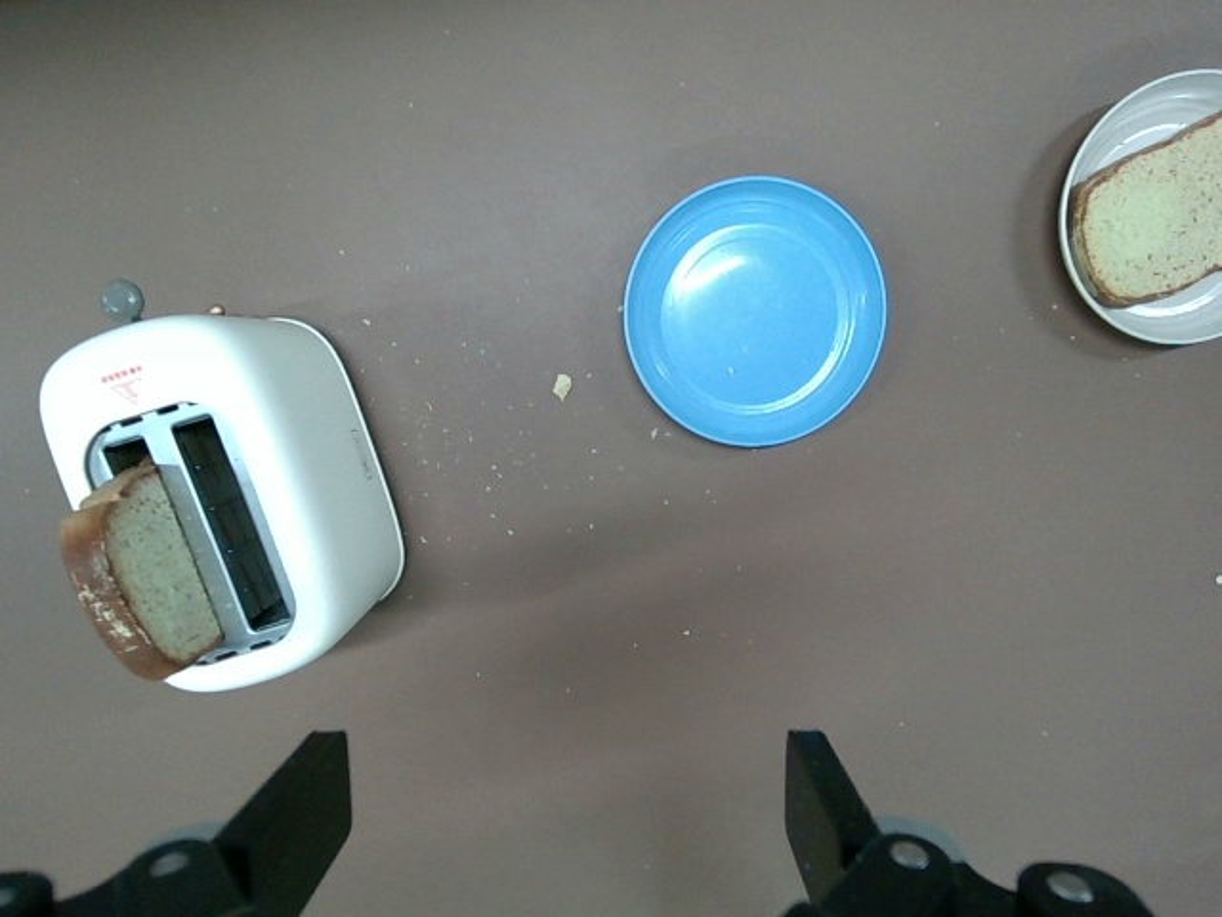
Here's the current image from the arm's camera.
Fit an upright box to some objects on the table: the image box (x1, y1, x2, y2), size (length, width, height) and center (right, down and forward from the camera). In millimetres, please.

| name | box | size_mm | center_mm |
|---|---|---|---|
| blue plate | [624, 178, 886, 447] | [195, 194, 18] | [110, -110, 568] |

